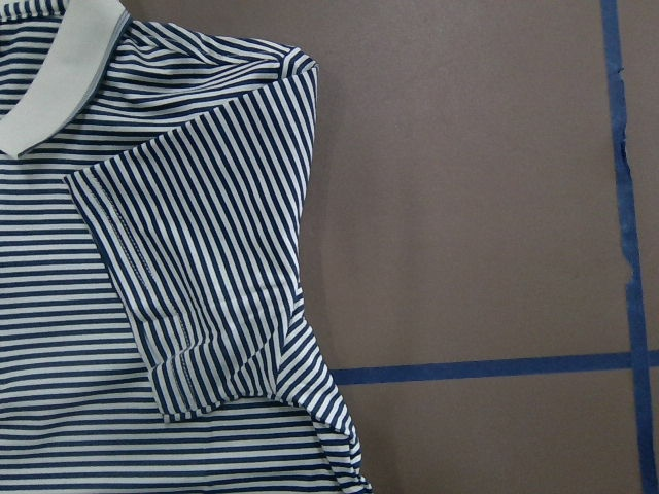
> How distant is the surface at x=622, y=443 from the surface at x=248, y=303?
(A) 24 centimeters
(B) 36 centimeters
A
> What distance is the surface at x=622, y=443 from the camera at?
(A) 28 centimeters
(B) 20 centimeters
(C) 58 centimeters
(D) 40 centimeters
A
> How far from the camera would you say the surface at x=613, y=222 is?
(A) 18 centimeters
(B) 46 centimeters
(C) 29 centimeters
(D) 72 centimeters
C
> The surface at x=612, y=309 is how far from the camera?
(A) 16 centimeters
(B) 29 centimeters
B
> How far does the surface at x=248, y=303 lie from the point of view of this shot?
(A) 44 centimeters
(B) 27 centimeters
B
